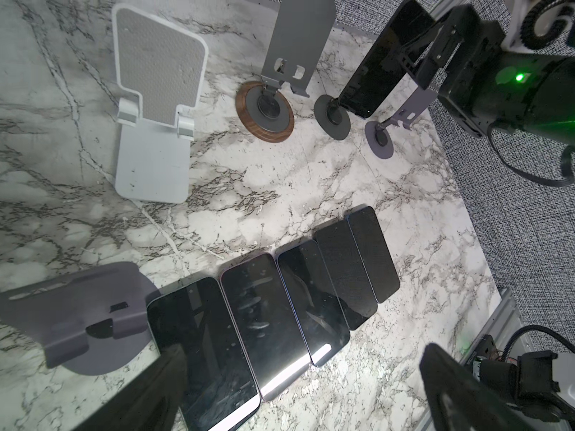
Question: distance from camera to the spot at <490, 262>?
Answer: About 66.0 cm

Question: Which has the lower depth value, the spot at <528, 249> or the spot at <149, 115>?
Answer: The spot at <149, 115>

Question: From where this photo was taken, how far away is the spot at <510, 326>?
Answer: About 57.8 cm

Question: Depth reading at the spot at <569, 335>?
Answer: About 54.6 cm

